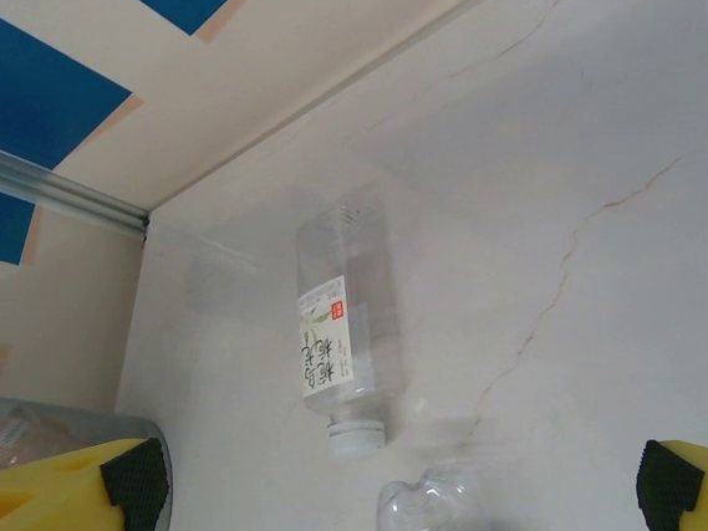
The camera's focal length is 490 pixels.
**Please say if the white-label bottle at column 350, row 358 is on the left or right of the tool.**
Left, no doubt.

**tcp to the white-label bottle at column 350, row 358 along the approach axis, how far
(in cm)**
Still 21.3 centimetres.

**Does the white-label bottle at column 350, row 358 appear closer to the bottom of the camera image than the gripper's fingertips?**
No.

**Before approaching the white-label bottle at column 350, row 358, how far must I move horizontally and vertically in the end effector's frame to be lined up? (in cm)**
You'd move 3.5 centimetres left and 12.2 centimetres down.

